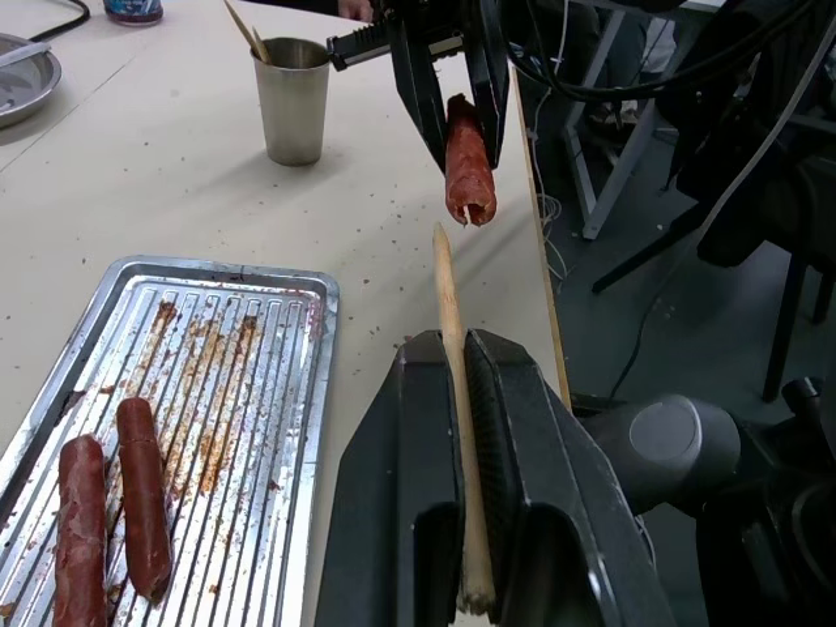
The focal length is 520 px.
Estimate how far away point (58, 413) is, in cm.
25.5
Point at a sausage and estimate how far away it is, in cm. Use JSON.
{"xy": [82, 532], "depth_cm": 20.6}
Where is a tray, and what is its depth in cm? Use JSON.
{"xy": [225, 345], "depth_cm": 29.6}
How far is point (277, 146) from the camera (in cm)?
42.5
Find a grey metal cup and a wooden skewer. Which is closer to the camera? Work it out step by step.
Grey metal cup: at (291, 84), depth ≈ 37.9 cm
Wooden skewer: at (477, 597), depth ≈ 6.5 cm
Depths: 6.5 < 37.9
Answer: wooden skewer
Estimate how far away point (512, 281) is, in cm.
37.7
